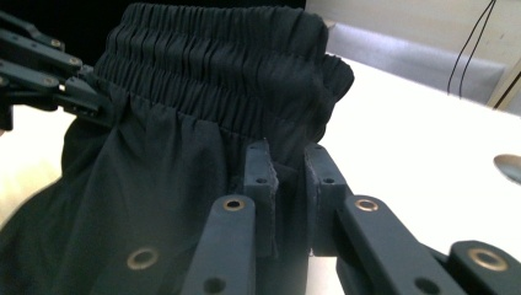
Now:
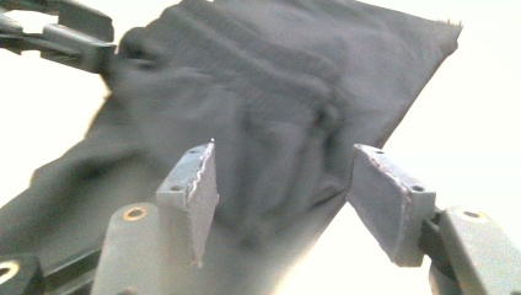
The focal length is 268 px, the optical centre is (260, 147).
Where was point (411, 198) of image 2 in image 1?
moved
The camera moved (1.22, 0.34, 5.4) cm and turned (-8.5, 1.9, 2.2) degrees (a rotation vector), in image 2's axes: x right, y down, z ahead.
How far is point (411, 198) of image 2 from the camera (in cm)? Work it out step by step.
Same point in image 1: it moved, so can't triangulate
Depth ≈ 6.8 cm
